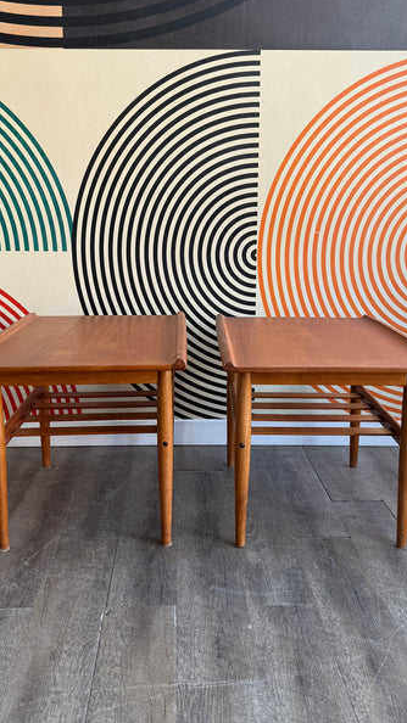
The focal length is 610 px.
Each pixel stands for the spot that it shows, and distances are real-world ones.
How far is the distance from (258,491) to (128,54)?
1837mm

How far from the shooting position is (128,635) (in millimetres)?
1617

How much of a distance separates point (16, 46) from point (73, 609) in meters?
2.14

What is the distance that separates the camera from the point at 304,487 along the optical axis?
2435 mm

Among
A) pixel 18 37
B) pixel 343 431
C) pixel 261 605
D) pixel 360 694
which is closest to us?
pixel 360 694

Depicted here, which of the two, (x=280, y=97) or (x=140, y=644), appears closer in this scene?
(x=140, y=644)

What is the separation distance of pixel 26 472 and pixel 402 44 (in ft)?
7.72

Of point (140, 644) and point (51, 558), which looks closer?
point (140, 644)

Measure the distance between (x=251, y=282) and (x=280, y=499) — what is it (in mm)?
947

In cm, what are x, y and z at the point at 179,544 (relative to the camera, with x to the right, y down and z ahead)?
(-8, 60, 204)

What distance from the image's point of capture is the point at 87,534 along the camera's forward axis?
209 centimetres

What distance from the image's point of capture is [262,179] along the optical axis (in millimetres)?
2601

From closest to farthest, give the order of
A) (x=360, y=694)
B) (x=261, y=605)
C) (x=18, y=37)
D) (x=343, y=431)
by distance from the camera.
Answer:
(x=360, y=694), (x=261, y=605), (x=343, y=431), (x=18, y=37)

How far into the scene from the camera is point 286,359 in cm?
191

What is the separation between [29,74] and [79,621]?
6.81 ft

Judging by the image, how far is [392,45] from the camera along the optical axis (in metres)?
2.46

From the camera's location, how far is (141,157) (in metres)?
2.56

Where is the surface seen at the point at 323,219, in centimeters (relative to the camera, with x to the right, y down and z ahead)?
(52, -62, 265)

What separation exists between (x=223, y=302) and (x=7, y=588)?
145cm

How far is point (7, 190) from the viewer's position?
8.48 ft

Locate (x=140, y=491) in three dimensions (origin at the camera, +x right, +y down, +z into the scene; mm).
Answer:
(-243, 501, 2396)

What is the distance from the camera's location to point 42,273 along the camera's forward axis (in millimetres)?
2672
